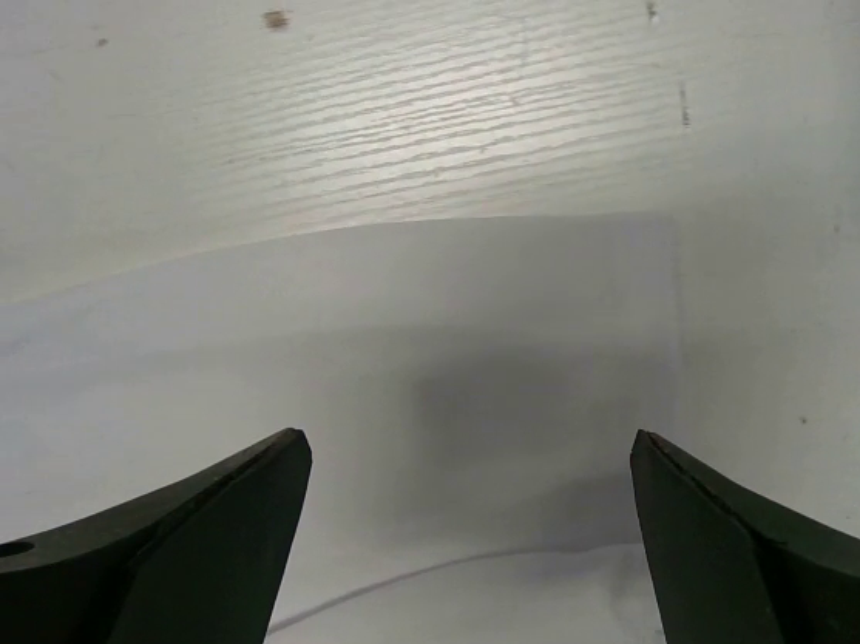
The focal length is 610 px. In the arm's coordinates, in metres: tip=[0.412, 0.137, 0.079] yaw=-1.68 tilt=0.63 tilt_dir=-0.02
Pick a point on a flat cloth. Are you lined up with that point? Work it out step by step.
Flat cloth: pixel (463, 340)
Spot straight below the gripper: (488, 379)
Gap right in the image: about -0.008 m
Gap up in the image: about 0.013 m
Image right, in the arm's axes = (cos(yaw), sin(yaw)) = (cos(-1.68), sin(-1.68)) = (-0.109, -0.994)
Image up, in the arm's axes = (-sin(yaw), cos(yaw)) = (0.994, -0.109)
Move = gap right * image right + gap up * image up = -0.008 * (-0.109, -0.994) + 0.013 * (0.994, -0.109) = (0.014, 0.007) m
Target = tip + move = (0.412, 0.137) + (0.014, 0.007) = (0.426, 0.144) m
Distance to move = sqrt(0.014^2 + 0.007^2) = 0.016 m
Lined up (within 0.02 m)? 0.016 < 0.02, so yes
